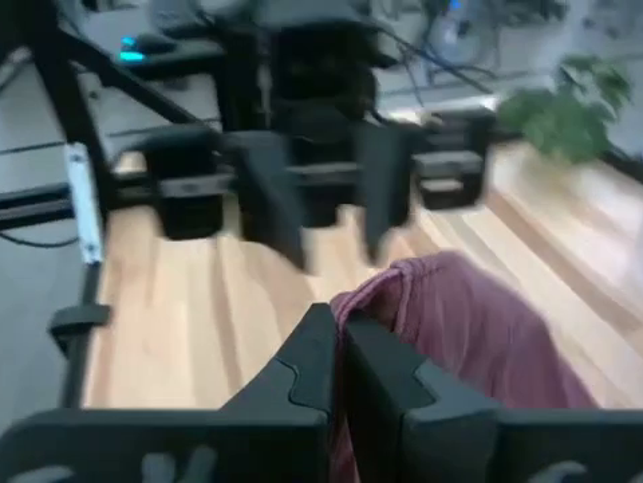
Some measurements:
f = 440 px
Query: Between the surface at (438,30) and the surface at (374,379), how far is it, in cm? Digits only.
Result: 369.5
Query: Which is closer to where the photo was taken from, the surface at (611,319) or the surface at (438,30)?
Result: surface at (611,319)
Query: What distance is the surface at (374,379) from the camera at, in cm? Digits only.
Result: 7.2
